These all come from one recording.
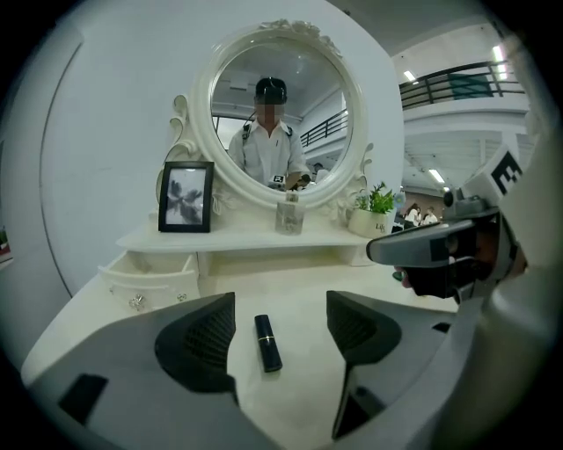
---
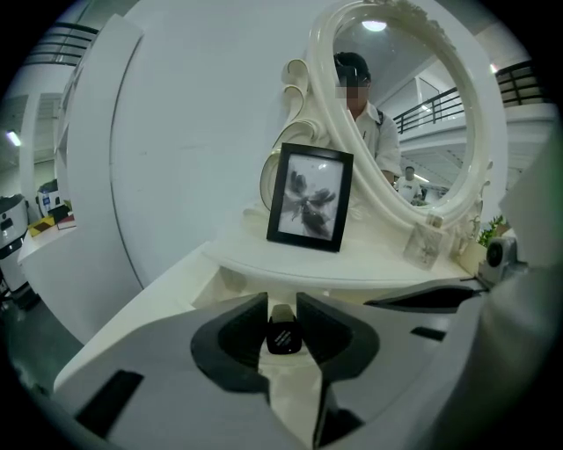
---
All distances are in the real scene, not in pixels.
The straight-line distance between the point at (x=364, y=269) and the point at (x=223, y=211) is 32.1 cm.
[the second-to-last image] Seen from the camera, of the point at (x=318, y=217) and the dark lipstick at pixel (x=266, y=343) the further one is the point at (x=318, y=217).
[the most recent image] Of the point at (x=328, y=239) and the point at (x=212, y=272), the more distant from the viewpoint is the point at (x=328, y=239).
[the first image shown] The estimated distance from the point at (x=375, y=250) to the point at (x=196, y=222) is 30.5 cm.
